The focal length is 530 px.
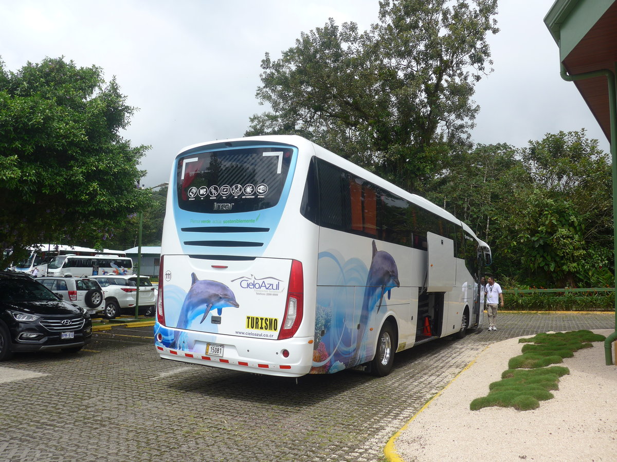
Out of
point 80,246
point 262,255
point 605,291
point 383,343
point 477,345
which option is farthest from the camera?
point 80,246

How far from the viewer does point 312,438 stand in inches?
231

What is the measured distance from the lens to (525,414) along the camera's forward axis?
19.0ft

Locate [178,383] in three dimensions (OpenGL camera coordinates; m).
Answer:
(-2.14, -2.51, -8.66)

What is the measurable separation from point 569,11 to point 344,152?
20.4m

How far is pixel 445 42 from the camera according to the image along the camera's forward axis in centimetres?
2430

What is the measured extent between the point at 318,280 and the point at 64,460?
3.68 metres

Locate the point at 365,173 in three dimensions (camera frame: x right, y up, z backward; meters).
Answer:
(0.99, 0.99, -9.07)

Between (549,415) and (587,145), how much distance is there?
2947 centimetres

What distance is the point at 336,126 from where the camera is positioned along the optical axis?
30.7 metres

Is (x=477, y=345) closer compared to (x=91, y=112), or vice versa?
(x=91, y=112)

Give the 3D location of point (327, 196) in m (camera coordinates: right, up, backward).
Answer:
(0.27, 0.50, -7.66)

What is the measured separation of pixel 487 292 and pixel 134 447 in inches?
606

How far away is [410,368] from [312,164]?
5327 millimetres

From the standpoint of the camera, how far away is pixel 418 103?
25.8 meters

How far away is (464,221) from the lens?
3488cm

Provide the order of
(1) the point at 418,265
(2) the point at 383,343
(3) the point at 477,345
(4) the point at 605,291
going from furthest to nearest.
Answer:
(4) the point at 605,291
(3) the point at 477,345
(1) the point at 418,265
(2) the point at 383,343

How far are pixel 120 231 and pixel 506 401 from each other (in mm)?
24608

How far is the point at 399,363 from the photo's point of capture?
445 inches

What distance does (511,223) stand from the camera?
2866 cm

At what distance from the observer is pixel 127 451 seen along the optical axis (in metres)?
5.25

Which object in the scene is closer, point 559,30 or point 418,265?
point 559,30

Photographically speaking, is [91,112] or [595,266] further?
[595,266]
